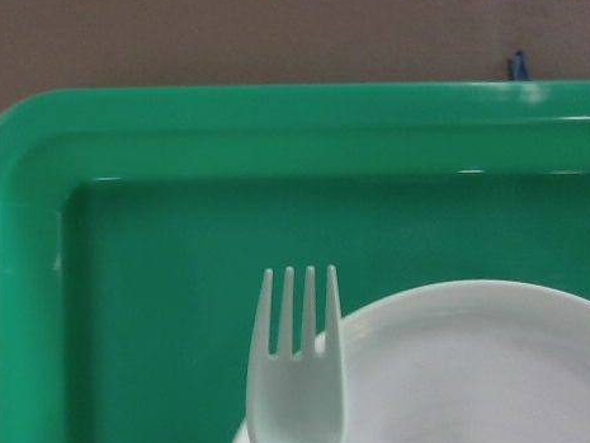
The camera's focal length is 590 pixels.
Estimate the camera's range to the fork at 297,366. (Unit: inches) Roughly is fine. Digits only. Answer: 6
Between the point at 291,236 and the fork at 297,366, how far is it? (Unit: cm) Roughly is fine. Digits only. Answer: 7
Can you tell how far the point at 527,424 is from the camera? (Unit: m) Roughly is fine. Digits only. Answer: 0.21
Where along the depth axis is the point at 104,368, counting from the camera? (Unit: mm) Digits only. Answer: 203
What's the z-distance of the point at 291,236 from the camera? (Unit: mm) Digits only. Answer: 215
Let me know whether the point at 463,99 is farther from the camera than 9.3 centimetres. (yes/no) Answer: yes
